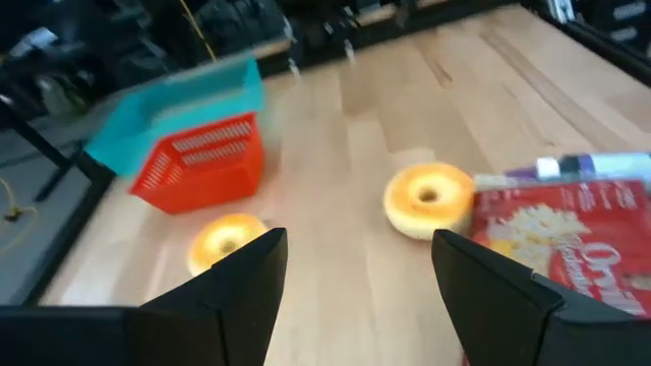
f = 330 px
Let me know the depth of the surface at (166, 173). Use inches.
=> 17.8 inches
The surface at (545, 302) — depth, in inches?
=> 2.4 inches
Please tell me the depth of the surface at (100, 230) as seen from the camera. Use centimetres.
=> 45.2 centimetres
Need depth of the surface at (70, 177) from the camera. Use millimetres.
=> 2390 millimetres
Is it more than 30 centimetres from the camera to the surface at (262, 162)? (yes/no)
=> yes
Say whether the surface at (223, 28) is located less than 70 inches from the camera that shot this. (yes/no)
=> no
